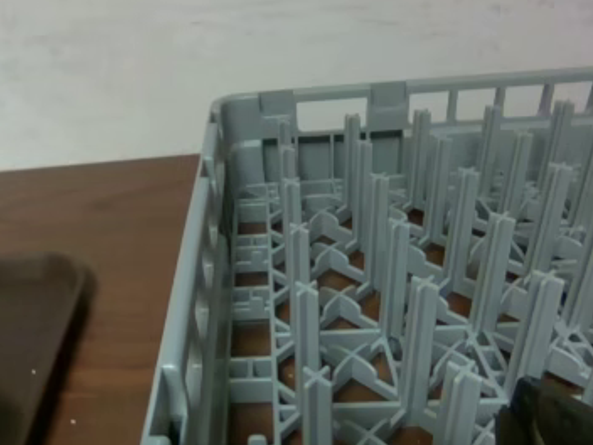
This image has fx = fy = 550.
Next, the distance between the rack at (452, 316) and the surface at (349, 17). Give it in m.

0.333 metres

Could you tell me how far apart the surface at (275, 238) and the surface at (329, 63) really are? Give it in m.

0.231 metres

Judging from the image, how far is the surface at (514, 257) from the surface at (336, 358)? Give it in m.

0.163 metres

how far away is the surface at (329, 63) from the camera in this shot
Give it in m.

0.569 metres

